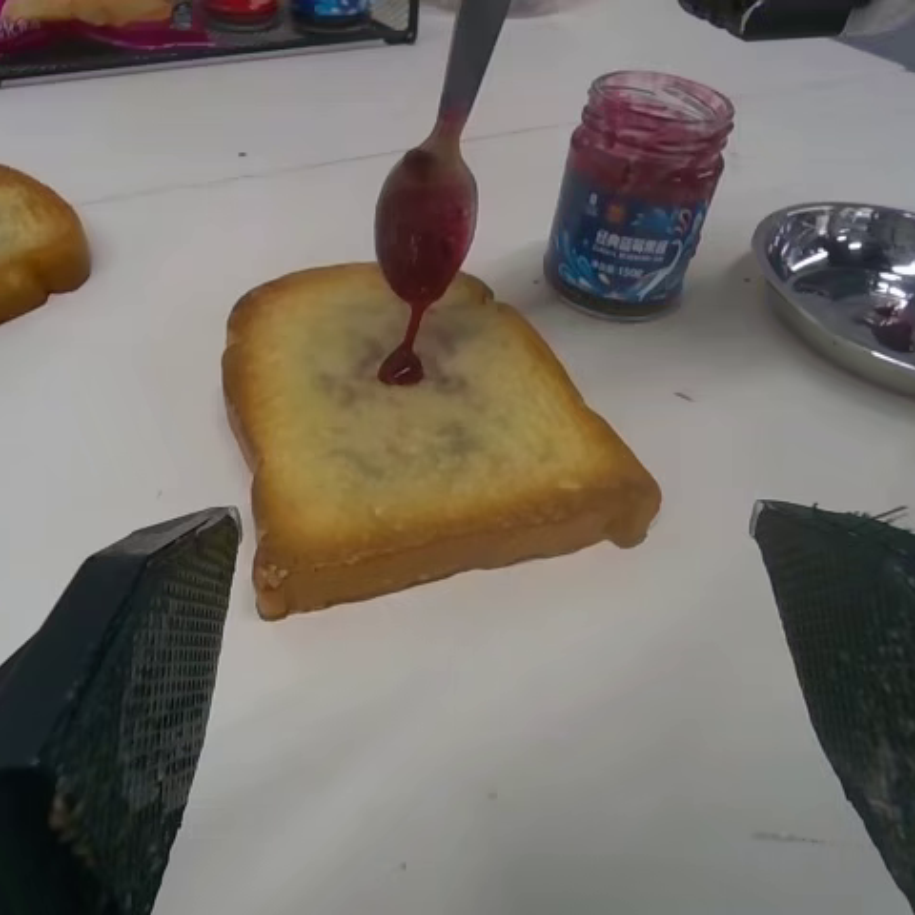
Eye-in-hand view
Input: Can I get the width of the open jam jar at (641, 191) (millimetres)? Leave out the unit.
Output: 57
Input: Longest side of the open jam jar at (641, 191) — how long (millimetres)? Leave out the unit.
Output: 94
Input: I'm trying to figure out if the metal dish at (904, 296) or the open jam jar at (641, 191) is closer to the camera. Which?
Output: open jam jar
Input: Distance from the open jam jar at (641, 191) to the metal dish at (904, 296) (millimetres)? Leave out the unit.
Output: 157
